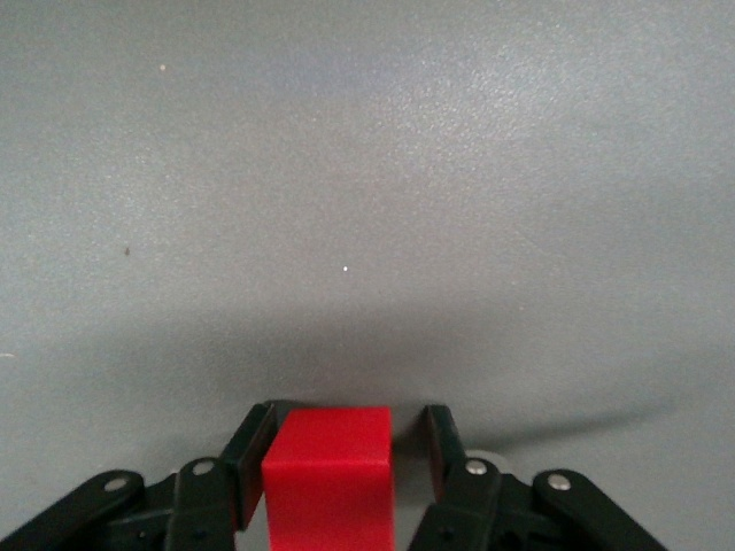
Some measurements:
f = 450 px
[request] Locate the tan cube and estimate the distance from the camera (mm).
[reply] no tan cube visible
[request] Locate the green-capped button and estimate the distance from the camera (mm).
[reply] no green-capped button visible
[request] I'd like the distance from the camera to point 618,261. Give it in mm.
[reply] 144
